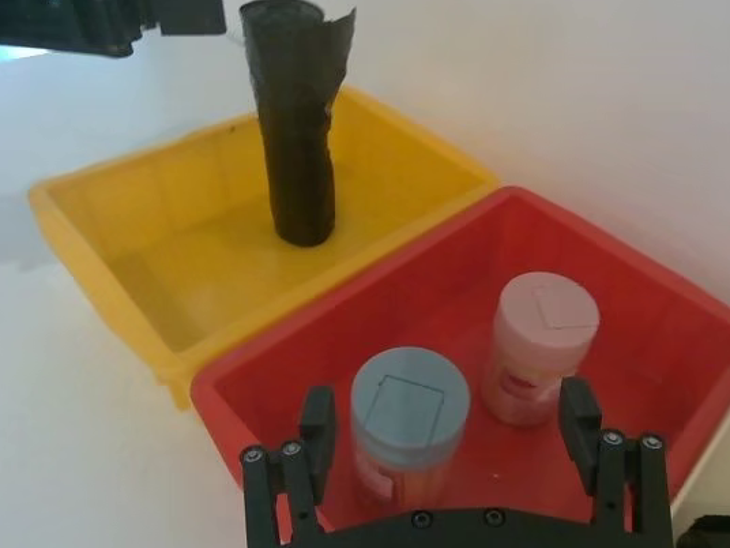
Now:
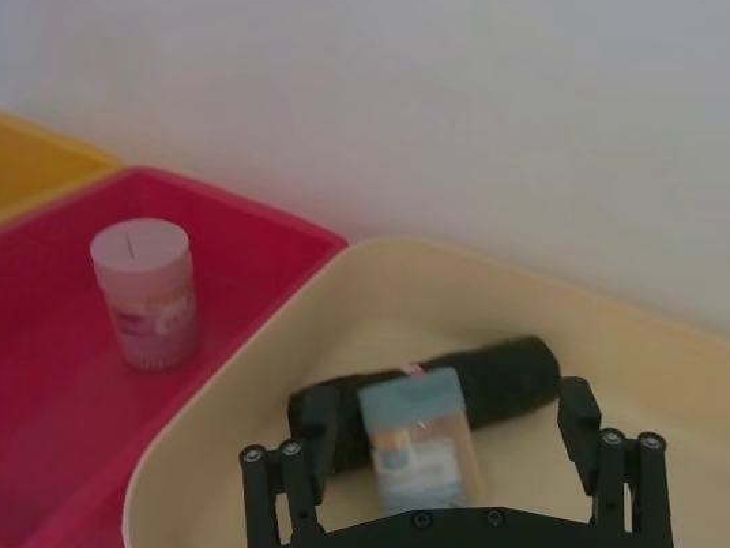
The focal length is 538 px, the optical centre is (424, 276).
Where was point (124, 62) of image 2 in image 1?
[504, 64]
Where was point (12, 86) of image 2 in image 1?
[378, 70]
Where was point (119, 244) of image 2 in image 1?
[529, 306]
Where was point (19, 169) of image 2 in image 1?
[388, 165]
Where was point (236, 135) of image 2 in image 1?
[609, 161]
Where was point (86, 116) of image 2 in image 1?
[441, 109]
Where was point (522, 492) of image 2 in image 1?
out of view
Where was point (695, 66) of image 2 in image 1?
out of view
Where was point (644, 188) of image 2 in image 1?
out of view
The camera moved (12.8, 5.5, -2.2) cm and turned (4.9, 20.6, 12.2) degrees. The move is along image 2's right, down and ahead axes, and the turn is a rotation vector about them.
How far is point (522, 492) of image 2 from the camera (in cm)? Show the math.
In image 1: out of view, so can't triangulate
Depth by eye ≈ 28.6 cm
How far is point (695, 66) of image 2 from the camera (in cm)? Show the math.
In image 1: out of view, so can't triangulate
Depth by eye ≈ 28.3 cm
